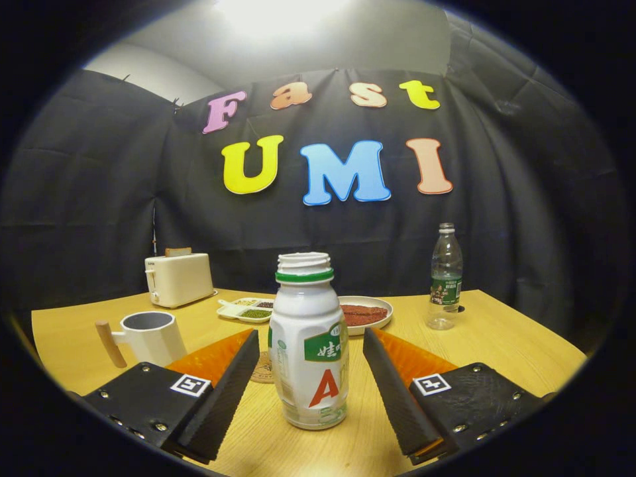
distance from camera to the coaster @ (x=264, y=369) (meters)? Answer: Roughly 0.245 meters.
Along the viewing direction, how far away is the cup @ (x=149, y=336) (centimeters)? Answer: Looks like 15.9 centimeters.
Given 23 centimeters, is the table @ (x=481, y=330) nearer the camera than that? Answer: No.
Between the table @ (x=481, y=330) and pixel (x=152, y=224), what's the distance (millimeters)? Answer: About 1642 millimeters apart.
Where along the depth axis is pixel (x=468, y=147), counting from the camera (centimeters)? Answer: Roughly 70.9 centimeters.
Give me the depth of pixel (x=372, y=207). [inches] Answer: Somewhere near 32.5 inches.
